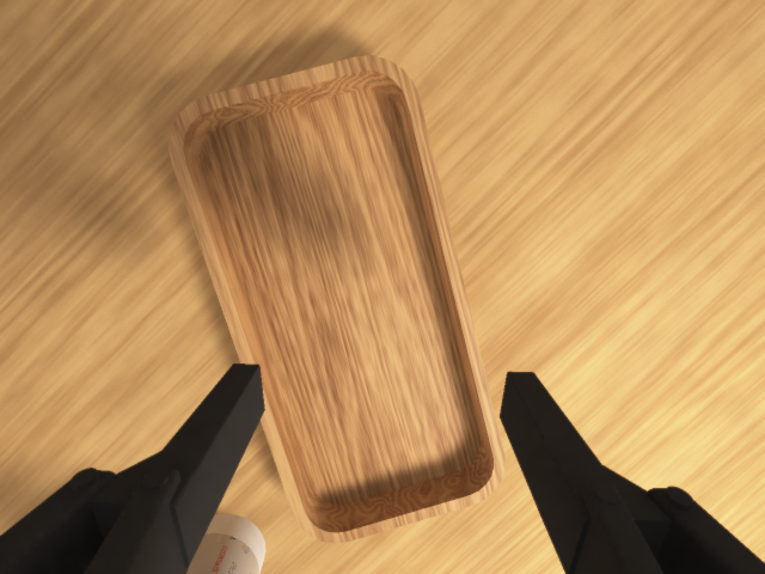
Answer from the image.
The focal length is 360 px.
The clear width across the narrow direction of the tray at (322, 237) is 0.104 metres.
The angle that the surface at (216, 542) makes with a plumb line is 0 deg.
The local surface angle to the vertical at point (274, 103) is 0 deg.
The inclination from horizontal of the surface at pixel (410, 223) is 0 deg.
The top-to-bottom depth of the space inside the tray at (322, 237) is 0.021 metres.
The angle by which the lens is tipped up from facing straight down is 9 deg.
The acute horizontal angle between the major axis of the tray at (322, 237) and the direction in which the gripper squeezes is 73 deg.
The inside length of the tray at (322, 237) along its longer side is 0.221 metres.
